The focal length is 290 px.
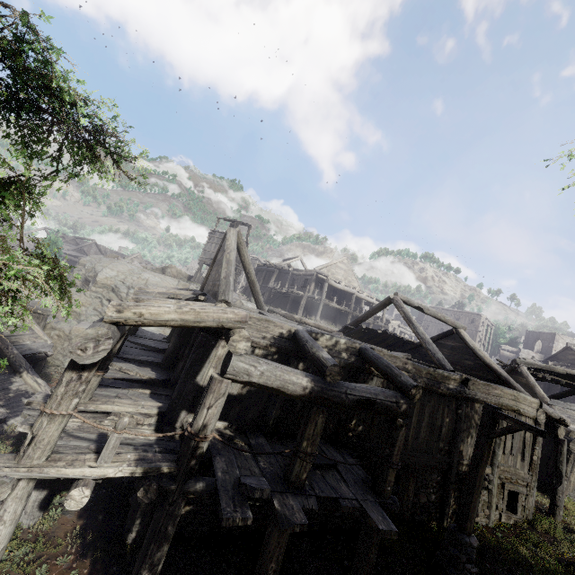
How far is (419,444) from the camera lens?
9.86 metres

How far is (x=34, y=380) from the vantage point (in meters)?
11.4

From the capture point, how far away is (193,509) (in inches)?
282

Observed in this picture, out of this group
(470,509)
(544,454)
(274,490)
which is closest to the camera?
(274,490)

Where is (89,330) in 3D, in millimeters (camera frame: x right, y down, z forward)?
(-3106, 669, 4508)

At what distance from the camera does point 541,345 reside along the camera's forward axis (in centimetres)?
5853

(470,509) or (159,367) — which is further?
(159,367)

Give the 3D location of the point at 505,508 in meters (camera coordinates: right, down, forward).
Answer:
(8.55, 8.70, 11.29)

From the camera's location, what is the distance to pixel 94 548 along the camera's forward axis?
6.26 meters

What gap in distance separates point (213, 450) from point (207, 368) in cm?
192

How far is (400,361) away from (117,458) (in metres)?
8.26

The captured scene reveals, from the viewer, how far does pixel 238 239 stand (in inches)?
497

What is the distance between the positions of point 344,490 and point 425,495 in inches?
216

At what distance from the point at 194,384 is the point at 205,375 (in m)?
0.33

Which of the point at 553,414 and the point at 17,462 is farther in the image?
the point at 553,414

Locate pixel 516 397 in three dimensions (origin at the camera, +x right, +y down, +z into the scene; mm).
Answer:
(9351, 4501, 11758)

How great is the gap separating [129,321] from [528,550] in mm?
14846

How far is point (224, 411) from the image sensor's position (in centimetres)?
757

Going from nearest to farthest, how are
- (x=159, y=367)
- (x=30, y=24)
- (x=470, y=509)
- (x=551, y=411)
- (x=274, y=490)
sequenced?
(x=30, y=24)
(x=274, y=490)
(x=470, y=509)
(x=159, y=367)
(x=551, y=411)

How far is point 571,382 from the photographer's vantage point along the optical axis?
18.0 m

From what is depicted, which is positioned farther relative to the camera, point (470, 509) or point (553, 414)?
point (553, 414)

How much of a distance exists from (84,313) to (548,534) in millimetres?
30137

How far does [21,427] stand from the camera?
549cm
